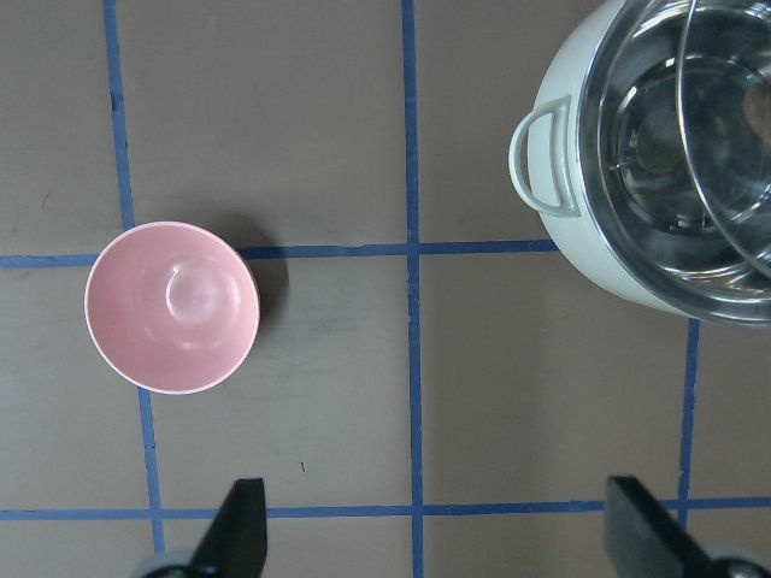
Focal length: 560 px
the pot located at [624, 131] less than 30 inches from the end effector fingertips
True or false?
true
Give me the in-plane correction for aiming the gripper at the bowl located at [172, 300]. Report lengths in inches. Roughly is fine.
left: 8, then up: 1
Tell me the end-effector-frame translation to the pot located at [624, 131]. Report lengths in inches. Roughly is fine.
right: 6, then up: 6, then forward: 10
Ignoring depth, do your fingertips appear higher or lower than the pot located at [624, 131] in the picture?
lower
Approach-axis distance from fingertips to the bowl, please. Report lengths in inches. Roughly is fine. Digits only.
12
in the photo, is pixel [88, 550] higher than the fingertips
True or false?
false
